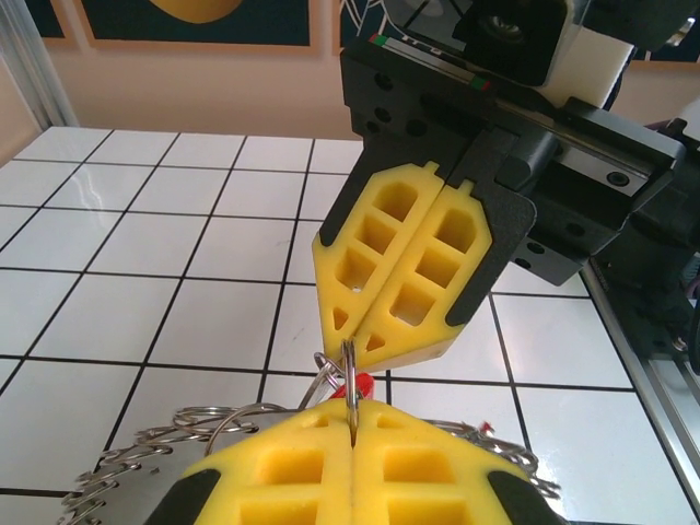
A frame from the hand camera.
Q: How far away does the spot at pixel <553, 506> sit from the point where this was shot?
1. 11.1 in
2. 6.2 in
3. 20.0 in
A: 1
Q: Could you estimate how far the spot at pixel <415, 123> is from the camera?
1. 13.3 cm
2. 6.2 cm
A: 1
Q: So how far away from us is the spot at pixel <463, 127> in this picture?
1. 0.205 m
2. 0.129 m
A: 2
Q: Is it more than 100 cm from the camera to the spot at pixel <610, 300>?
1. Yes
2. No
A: 2
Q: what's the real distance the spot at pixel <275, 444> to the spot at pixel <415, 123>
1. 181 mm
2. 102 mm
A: 2
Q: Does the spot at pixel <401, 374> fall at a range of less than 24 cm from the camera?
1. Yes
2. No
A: 2
